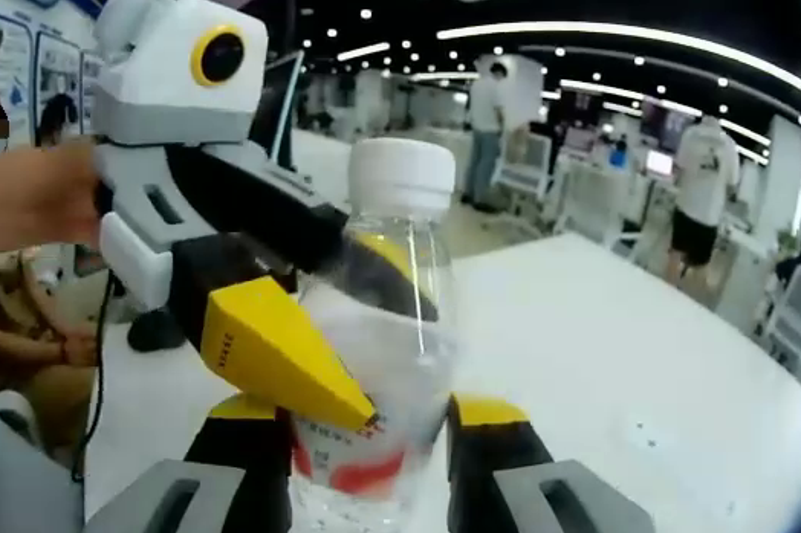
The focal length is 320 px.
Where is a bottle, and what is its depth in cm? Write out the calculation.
Position in the image: (381, 303)
Endpoints: (325, 334), (455, 342)
Size in the image = √((455 - 325)² + (342 - 334)²) = 130 px
Physical size ≈ 3.5 cm
Distance from the camera = focal length · physical size / size in the image = 320 · 3.5 / 130 = 8.6 cm
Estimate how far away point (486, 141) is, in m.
3.146
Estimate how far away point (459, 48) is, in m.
4.572
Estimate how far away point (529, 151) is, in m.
2.416
